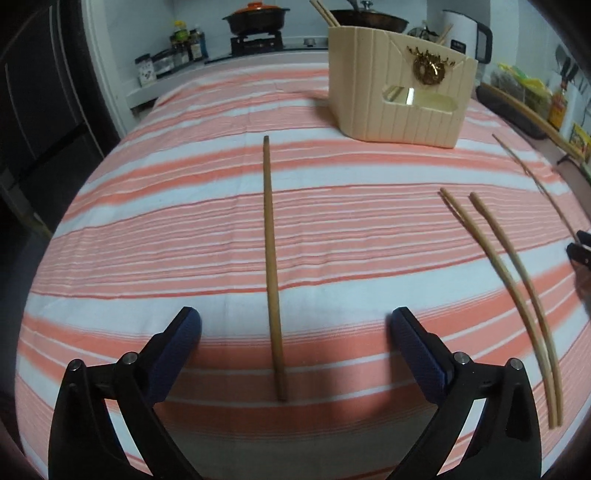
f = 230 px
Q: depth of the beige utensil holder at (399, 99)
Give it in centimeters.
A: 17.5 centimeters.
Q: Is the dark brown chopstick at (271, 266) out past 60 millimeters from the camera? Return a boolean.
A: True
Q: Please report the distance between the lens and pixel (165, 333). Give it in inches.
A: 3.2 inches.
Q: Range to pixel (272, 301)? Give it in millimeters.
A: 120 millimeters.
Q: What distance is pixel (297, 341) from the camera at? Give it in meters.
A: 0.106 meters.
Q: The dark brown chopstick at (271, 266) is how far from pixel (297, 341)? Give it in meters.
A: 0.047 meters.
